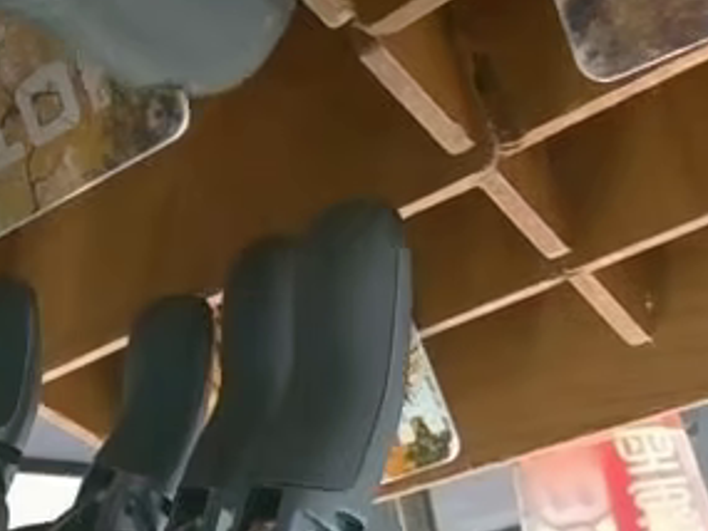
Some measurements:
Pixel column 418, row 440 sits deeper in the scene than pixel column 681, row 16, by 6.3 cm.
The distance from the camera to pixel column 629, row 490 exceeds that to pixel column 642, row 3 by 30.7 cm.
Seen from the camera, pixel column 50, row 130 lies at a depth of 13.6 cm.
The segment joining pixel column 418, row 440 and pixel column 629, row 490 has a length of 27.0 cm.
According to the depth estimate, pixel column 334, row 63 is 17.3 cm from the camera.
